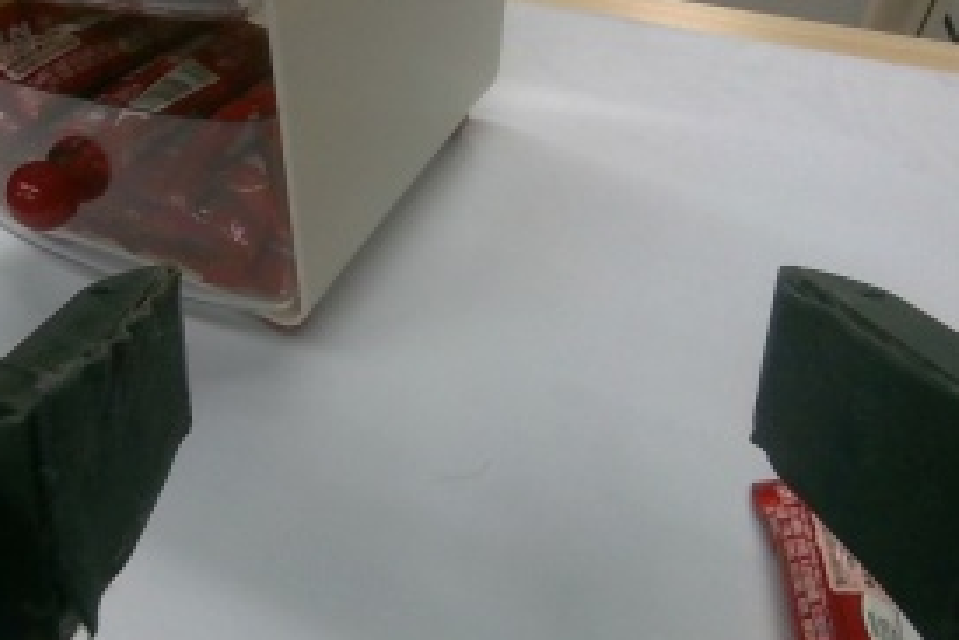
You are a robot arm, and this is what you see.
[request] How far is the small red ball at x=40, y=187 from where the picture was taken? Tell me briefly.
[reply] The small red ball at x=40, y=187 sits 18.4 cm from the camera.
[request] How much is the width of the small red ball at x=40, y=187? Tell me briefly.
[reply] The true width of the small red ball at x=40, y=187 is 1.5 cm.
